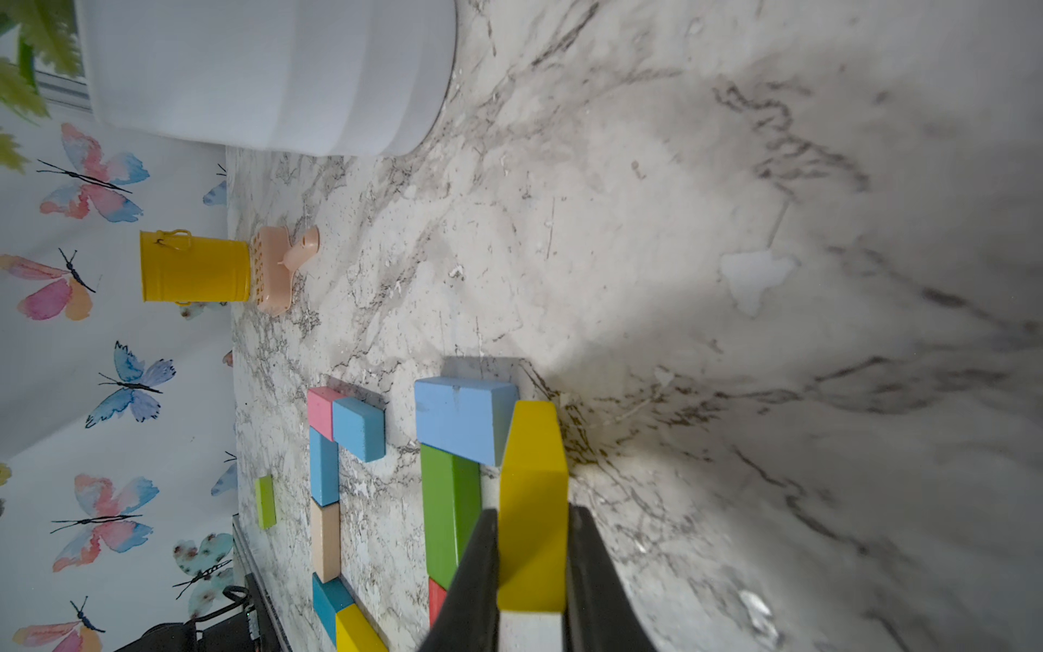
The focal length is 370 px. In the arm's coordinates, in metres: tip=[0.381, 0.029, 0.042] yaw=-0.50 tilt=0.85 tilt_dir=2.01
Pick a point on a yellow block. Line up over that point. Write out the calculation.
Yellow block: at (532, 496)
Spot straight below the gripper: (603, 484)
Gap right in the picture ≈ 0.008 m, after correcting for the viewing angle (in raw pixels, the point is left of the landing spot)
Gap up in the picture ≈ 0.014 m, after correcting for the viewing angle (in raw pixels, the point is below the landing spot)
Picture right, in the arm's axes = (cos(yaw), sin(yaw)) = (cos(-0.50), sin(-0.50)) = (0.878, -0.479)
Picture up, in the arm's axes = (-sin(yaw), cos(yaw)) = (0.479, 0.878)
Move = gap right × picture right + gap up × picture up = 0.008 × (0.878, -0.479) + 0.014 × (0.479, 0.878) = (0.014, 0.008) m
New position = tip + move = (0.381, 0.029) + (0.014, 0.008) = (0.395, 0.037) m
Distance to move = √(0.014² + 0.008²) = 0.016 m
Already lined up (within 0.02 m)? 0.016 < 0.02, so yes
